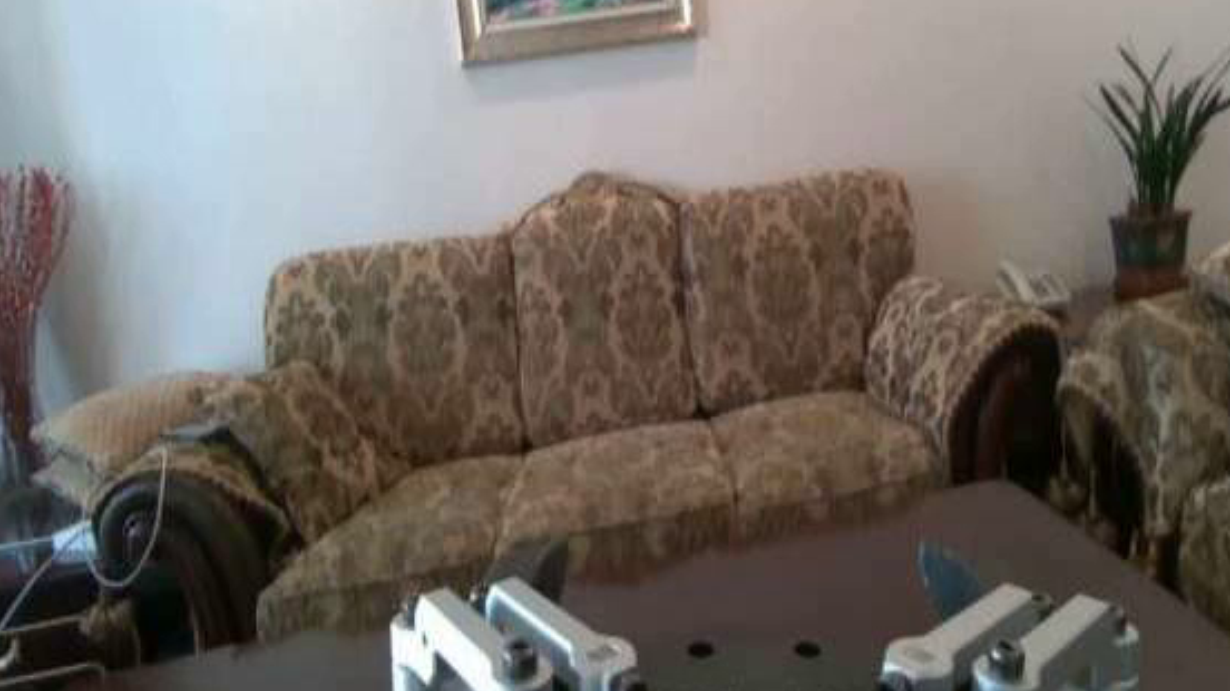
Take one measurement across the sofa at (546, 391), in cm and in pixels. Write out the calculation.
Physical size ≈ 243.5 cm
Opposite edges: (85, 498), (973, 292)
Size in pixels = √((973 - 85)² + (498 - 292)²) = 912 px
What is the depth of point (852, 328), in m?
2.333
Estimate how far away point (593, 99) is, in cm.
255.1
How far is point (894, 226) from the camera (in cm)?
237.0
